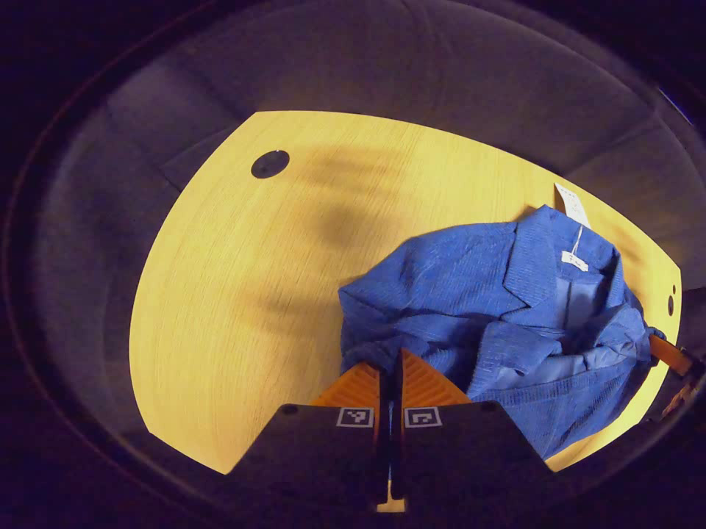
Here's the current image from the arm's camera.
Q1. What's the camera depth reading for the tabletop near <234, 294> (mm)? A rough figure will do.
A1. 242 millimetres

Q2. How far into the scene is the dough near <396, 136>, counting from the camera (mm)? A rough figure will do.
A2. Not in view

